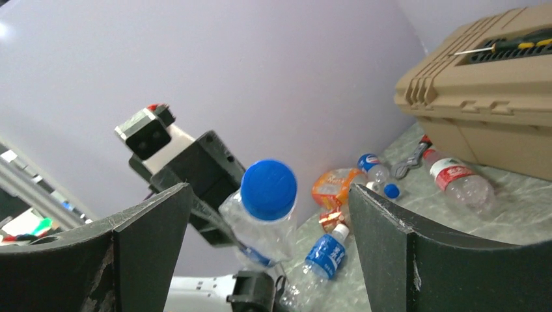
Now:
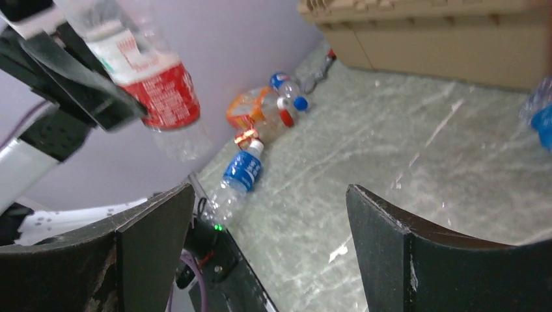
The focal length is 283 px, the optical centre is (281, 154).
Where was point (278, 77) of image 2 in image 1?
[368, 159]
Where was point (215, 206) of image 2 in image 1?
[295, 292]
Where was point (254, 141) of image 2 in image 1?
[339, 224]
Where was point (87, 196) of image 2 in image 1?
hidden
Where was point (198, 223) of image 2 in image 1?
[276, 308]
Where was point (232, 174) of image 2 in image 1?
[315, 258]
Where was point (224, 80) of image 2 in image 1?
[313, 157]
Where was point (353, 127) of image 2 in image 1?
[455, 228]
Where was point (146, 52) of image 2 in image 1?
moved
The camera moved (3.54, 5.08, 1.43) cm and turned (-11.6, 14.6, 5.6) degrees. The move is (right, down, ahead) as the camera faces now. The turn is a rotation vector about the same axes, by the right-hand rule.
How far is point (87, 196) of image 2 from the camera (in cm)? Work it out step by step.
In image 1: hidden, so can't triangulate
Depth ≈ 70.9 cm
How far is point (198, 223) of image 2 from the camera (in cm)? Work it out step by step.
In image 1: (276, 308)
Lens distortion: small
Without the rotation = (276, 308) rotated by (11.6, -14.6, -5.6) degrees = (217, 247)
Parallax in y = 247 - 223 = 24 px
Pixels from centre = 247 - 154 = 93 px
Depth = (focal length · move down - pixels from centre · move ahead) / parallax = (283 · 5.08 - 93 · 1.43) / 24 = (1437.64 - 132.99) / 24 = 1304.65 / 24 = 54.4 cm
